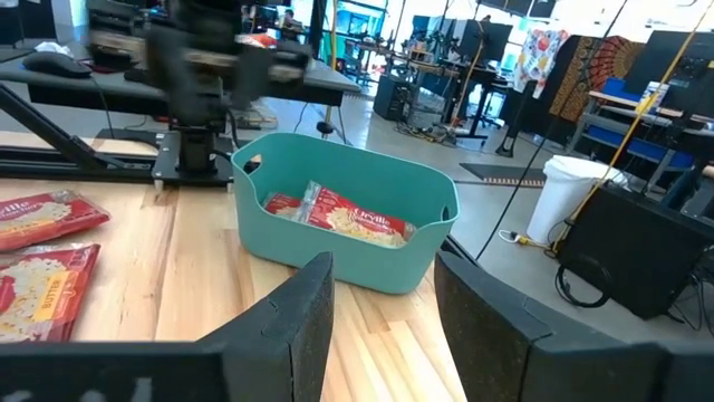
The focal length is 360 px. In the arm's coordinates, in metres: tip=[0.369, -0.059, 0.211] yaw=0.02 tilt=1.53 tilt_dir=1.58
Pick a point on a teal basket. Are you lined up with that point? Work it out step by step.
Teal basket: at (393, 185)
Where the gripper would land if it went straight down: below the picture
Error right in the picture ≈ 0.074 m
Error up in the picture ≈ 0.425 m
Picture right, in the arm's axes = (cos(yaw), sin(yaw)) = (cos(0.02), sin(0.02)) = (1.000, 0.020)
Picture up, in the arm's axes = (-sin(yaw), cos(yaw)) = (-0.020, 1.000)
Move = error right × picture right + error up × picture up = 0.074 × (1.000, 0.020) + 0.425 × (-0.020, 1.000) = (0.066, 0.426) m
New position = tip + move = (0.369, -0.059) + (0.066, 0.426) = (0.435, 0.367) m
Distance to move = √(0.066² + 0.426²) = 0.431 m
Lined up (within 0.02 m)? 0.431 ≥ 0.02, so no
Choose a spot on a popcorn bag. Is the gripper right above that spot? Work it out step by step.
Popcorn bag: at (328, 211)
Where the gripper would land if it went straight down: below the picture
Error right in the picture ≈ -0.016 m
Error up in the picture ≈ 0.326 m
Picture right, in the arm's axes = (cos(yaw), sin(yaw)) = (cos(0.02), sin(0.02)) = (1.000, 0.020)
Picture up, in the arm's axes = (-sin(yaw), cos(yaw)) = (-0.020, 1.000)
Move = error right × picture right + error up × picture up = -0.016 × (1.000, 0.020) + 0.326 × (-0.020, 1.000) = (-0.023, 0.326) m
New position = tip + move = (0.369, -0.059) + (-0.023, 0.326) = (0.346, 0.267) m
Distance to move = √((-0.023)² + 0.326²) = 0.327 m
Lined up (within 0.02 m)? 0.327 ≥ 0.02, so no
